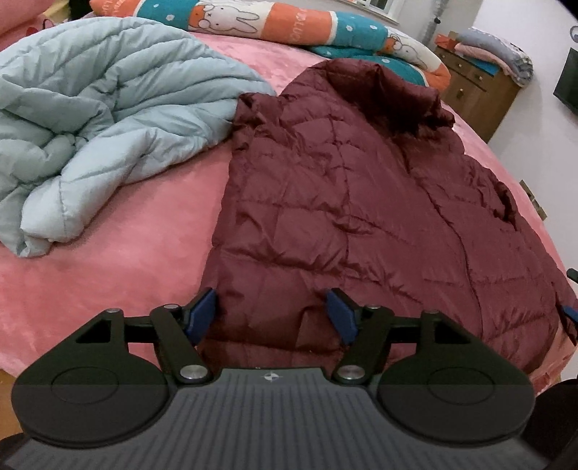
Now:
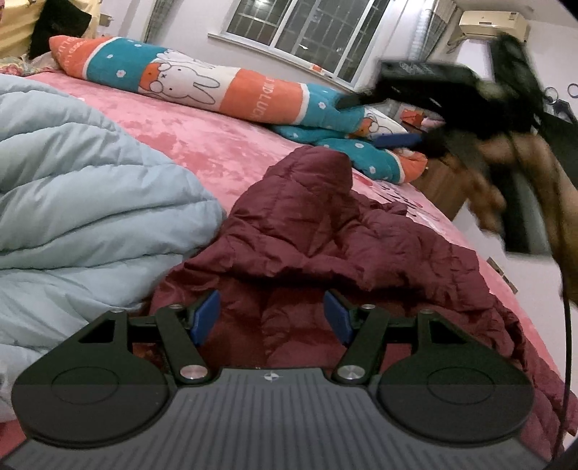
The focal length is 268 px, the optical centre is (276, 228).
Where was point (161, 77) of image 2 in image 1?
[207, 16]
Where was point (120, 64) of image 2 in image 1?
[168, 10]
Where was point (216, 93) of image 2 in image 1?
[257, 24]
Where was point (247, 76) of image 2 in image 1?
[282, 8]
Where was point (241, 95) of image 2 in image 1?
[279, 23]
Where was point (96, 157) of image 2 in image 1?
[204, 53]
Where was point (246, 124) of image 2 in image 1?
[286, 46]
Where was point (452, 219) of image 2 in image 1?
[487, 141]
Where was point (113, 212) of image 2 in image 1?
[219, 76]
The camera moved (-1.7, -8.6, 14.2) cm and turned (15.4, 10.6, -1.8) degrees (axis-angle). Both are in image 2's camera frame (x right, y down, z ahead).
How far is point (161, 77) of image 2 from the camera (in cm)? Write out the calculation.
Match in image 1: (207, 16)
Lens distortion: too large to triangulate
Estimated depth ≈ 56.9 cm
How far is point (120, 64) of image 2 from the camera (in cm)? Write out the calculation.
Match in image 1: (168, 10)
Lens distortion: too large to triangulate
Estimated depth ≈ 54.2 cm
